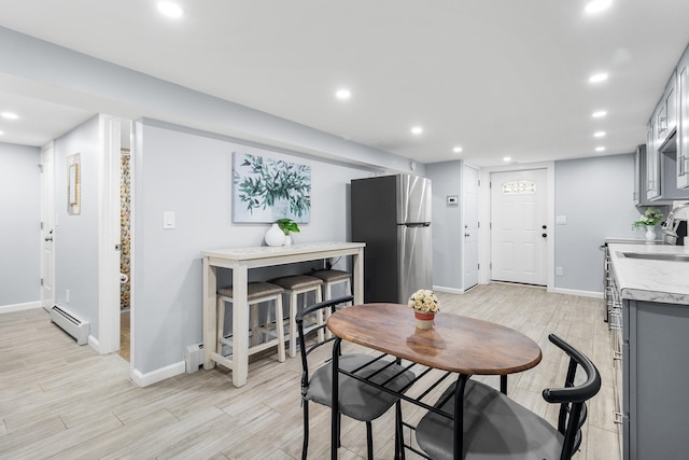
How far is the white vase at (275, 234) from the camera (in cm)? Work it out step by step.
Edge pixels: (275, 223), (275, 246)
True size ~ 22.5 cm
Size in the image = 246 - 223 = 23 px
Focal length ~ 330 px
Distance from the camera = focal length * true size / size in the image = 330 * 22.5 / 23 = 322.8 cm
